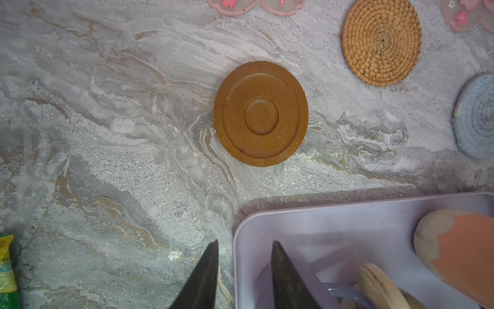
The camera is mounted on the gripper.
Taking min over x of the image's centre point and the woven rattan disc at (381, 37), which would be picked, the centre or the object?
the centre
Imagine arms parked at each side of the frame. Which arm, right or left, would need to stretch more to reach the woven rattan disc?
left
